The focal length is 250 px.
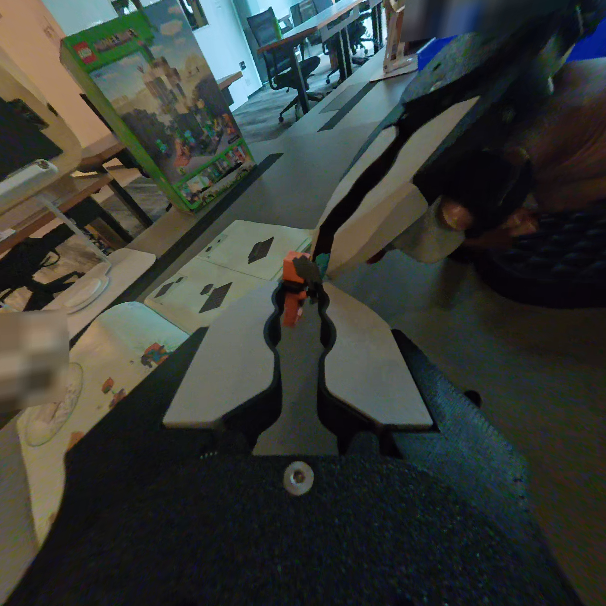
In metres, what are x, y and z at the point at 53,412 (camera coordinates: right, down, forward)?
(-0.263, 0.116, 0.267)

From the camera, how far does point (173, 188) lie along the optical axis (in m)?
0.484

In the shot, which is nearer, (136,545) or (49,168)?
(136,545)

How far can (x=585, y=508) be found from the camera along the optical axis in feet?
0.411

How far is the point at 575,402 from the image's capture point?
0.497ft

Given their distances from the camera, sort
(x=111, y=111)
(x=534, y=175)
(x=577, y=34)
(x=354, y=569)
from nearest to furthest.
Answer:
(x=354, y=569), (x=577, y=34), (x=534, y=175), (x=111, y=111)

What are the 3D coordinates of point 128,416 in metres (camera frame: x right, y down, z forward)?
(-0.044, 0.028, 0.064)

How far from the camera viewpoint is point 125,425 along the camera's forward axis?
0.201 feet

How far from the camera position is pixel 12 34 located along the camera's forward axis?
137.76 inches

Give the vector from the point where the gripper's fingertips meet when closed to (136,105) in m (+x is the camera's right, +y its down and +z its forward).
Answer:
(-0.269, -0.312, 0.270)

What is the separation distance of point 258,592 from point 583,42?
0.686m

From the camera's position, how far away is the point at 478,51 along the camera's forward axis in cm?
11.1

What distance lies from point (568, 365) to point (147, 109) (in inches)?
24.46

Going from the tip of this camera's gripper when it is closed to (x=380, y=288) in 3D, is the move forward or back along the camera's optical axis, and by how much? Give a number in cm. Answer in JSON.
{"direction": "forward", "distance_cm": 10.7}

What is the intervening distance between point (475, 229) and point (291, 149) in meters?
0.572

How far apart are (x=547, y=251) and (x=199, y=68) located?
1.938 ft

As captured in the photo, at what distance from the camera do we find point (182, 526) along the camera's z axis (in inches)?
1.68

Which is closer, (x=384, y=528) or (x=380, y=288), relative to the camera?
(x=384, y=528)

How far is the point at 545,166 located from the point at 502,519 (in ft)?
0.495

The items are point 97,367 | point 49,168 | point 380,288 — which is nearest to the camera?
point 380,288

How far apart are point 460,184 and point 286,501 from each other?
0.412 feet

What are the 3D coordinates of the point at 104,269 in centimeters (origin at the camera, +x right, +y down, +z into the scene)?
(-36.8, -6.2, 47.2)

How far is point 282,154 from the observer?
0.580 metres

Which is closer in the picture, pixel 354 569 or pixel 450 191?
pixel 354 569

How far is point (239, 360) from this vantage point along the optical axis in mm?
80

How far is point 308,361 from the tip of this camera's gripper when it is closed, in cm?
10.2

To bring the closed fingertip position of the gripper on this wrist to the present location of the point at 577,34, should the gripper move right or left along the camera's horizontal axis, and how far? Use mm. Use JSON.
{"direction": "right", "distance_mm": 100}
